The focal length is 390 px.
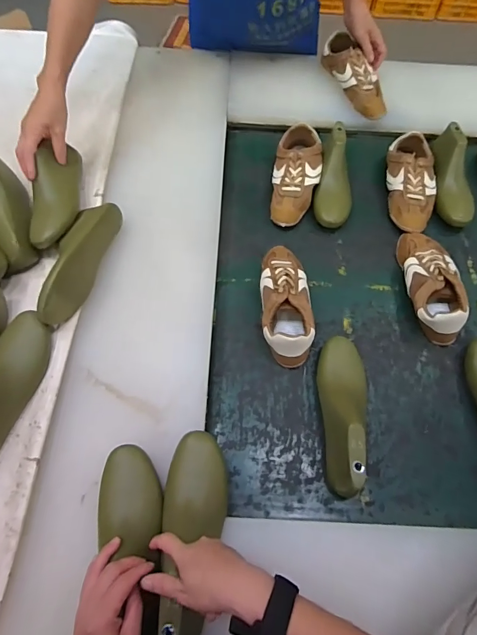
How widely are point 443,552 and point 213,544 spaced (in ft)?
1.211

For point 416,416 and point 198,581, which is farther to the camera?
point 416,416

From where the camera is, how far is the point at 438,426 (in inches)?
25.66

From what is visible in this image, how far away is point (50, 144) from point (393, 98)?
1.007m

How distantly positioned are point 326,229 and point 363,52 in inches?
18.10

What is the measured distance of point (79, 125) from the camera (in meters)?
0.850

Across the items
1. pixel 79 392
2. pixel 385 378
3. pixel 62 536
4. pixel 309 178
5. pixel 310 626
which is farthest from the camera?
pixel 309 178

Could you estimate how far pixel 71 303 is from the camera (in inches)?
25.55

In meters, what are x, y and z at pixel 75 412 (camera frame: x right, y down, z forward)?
(-0.250, 0.145, 0.595)

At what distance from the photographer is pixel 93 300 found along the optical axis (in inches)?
26.52

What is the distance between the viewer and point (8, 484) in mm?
547

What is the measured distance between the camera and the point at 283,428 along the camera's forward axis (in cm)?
64.7

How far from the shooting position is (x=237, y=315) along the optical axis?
29.10 inches

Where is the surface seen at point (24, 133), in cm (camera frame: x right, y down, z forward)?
(-37.9, -32.6, 68.9)

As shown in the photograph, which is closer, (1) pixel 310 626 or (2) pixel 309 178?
(1) pixel 310 626

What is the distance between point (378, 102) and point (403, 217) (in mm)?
329

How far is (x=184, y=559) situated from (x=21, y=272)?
1.789ft

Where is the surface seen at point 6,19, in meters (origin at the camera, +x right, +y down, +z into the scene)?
(-0.909, -1.169, 1.524)

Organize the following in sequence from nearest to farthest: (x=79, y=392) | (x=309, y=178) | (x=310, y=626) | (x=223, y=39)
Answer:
(x=310, y=626)
(x=79, y=392)
(x=309, y=178)
(x=223, y=39)

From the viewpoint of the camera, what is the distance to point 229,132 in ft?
3.135

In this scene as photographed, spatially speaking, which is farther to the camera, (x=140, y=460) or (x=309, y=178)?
(x=309, y=178)

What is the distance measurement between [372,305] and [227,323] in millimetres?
287

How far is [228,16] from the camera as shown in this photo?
911mm
